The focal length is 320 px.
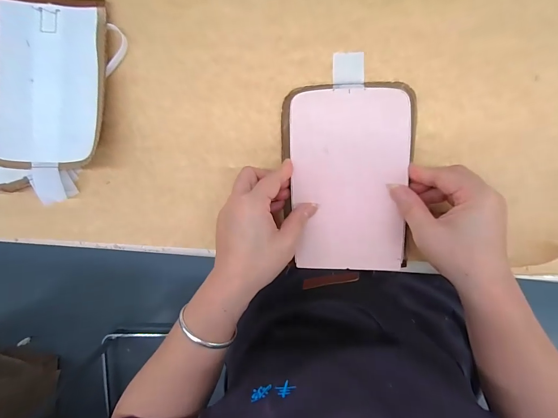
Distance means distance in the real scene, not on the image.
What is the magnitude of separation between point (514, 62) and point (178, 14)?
13.48 inches

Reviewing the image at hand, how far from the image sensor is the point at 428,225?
28.1cm

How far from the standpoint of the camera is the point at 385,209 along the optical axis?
1.035 ft

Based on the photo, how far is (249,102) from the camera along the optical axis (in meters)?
0.344

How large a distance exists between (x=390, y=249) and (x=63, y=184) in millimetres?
351

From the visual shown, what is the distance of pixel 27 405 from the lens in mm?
915

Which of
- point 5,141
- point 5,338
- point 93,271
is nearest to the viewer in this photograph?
point 5,141

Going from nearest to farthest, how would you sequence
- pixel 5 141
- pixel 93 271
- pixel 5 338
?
pixel 5 141 → pixel 5 338 → pixel 93 271

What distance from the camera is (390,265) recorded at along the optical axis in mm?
313

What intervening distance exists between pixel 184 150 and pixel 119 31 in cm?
14.6

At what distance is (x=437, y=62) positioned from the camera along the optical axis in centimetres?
33.4

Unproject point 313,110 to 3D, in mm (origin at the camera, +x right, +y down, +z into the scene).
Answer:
(33, -97, 325)

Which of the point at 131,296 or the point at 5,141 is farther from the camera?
the point at 131,296

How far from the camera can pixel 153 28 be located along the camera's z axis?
34.7 centimetres

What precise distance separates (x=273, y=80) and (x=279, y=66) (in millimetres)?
15

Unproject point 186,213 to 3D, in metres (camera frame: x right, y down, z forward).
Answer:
(-0.103, 0.006, 0.347)

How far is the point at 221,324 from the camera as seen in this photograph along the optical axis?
0.271m

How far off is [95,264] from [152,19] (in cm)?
125.1

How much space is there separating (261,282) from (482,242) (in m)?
0.183

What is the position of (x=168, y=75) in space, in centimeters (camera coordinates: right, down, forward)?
(-12.1, -14.5, 34.5)

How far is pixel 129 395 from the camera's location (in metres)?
0.293

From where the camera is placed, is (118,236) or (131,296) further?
(131,296)

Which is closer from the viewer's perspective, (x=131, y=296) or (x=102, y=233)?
(x=102, y=233)
